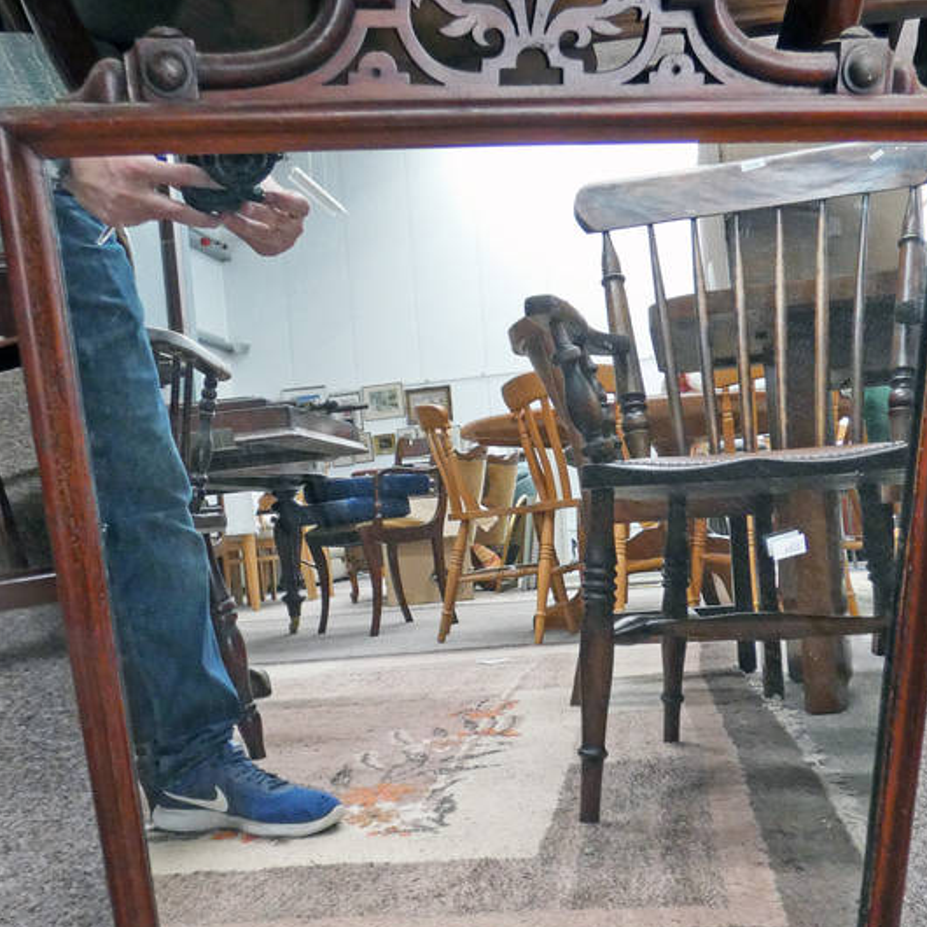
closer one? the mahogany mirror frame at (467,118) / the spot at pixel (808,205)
mahogany mirror frame at (467,118)
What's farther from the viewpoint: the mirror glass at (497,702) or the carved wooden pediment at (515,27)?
mirror glass
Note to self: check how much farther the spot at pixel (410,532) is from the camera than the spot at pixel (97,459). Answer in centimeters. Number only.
10.5
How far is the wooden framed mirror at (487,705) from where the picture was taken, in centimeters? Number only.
69.5
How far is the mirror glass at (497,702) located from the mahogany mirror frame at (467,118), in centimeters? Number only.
33.7
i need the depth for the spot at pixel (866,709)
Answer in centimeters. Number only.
73.0
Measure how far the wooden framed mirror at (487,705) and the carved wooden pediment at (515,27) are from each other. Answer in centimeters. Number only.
38.2
